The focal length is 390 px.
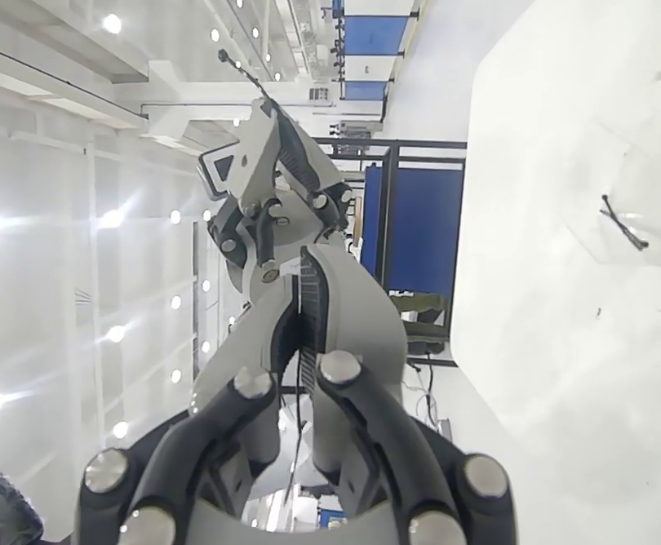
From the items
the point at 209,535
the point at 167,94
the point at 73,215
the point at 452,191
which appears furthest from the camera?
the point at 167,94

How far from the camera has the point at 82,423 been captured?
13.066ft

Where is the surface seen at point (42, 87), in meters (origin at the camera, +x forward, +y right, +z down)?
(2.843, -2.303, -1.508)

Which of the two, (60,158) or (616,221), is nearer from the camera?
(616,221)

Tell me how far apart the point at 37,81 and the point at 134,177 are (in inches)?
66.65

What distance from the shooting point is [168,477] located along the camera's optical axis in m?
0.064

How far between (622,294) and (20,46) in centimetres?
411.3

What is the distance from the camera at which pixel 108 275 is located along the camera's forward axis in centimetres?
419.7

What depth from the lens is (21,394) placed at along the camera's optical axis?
3.278m

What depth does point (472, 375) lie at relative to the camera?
2.393ft

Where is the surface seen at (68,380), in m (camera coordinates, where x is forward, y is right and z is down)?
(3.783, -2.742, 1.150)

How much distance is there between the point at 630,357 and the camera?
0.352 m

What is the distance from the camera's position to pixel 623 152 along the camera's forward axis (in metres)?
0.377

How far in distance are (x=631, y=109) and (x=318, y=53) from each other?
5997mm

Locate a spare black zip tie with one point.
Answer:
(626, 231)

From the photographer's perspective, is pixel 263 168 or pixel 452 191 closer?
pixel 263 168

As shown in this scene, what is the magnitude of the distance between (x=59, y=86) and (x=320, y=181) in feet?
12.908

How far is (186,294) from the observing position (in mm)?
5726
